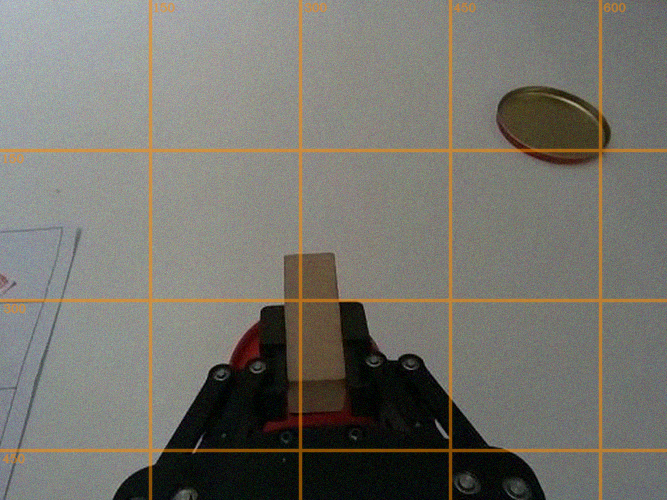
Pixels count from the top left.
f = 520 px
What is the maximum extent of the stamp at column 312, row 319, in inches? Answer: roughly 2.0 inches
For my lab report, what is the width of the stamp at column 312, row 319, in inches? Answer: roughly 0.7 inches
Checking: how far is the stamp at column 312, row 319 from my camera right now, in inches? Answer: roughly 6.4 inches
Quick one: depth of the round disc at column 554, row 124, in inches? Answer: roughly 12.7 inches
